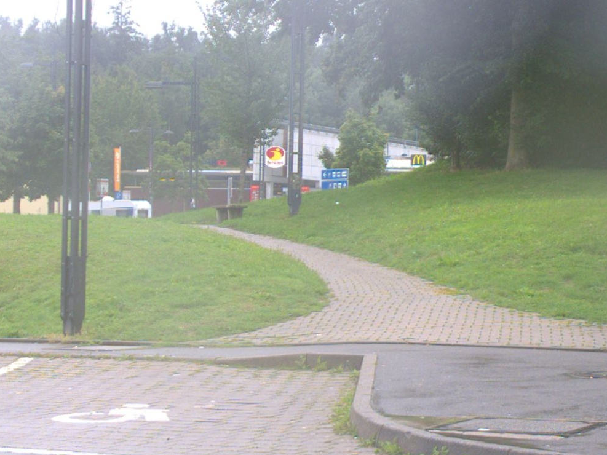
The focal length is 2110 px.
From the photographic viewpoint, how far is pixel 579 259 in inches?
1128

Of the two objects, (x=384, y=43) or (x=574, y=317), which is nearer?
(x=574, y=317)

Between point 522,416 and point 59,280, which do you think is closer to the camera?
point 522,416

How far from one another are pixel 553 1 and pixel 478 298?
22732 mm

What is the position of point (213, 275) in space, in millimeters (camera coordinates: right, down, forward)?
(-1127, 592, 26458)

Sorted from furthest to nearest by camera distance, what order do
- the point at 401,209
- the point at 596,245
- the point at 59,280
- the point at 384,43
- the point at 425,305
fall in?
1. the point at 384,43
2. the point at 401,209
3. the point at 596,245
4. the point at 59,280
5. the point at 425,305

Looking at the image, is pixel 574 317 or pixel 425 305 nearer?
pixel 574 317

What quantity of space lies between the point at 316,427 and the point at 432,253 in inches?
716

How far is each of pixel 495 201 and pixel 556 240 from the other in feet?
28.6

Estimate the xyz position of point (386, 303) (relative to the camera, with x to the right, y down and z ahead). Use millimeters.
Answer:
(993, 898, 25210)

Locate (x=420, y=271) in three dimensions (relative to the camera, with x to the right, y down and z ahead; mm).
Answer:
(1724, 645, 31123)

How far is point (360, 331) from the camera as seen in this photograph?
73.9ft

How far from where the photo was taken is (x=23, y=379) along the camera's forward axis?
18.9m

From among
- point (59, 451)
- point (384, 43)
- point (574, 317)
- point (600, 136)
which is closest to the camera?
point (59, 451)

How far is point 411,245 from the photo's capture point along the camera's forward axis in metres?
35.2

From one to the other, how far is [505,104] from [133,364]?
3176cm

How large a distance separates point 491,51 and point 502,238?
19.5 meters

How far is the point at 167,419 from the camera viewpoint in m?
15.8

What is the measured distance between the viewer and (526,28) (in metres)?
48.3

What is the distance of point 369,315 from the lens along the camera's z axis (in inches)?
947

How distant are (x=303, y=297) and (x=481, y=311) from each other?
2296 mm

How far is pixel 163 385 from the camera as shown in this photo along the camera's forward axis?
18043mm

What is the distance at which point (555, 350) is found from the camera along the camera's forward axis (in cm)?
1987
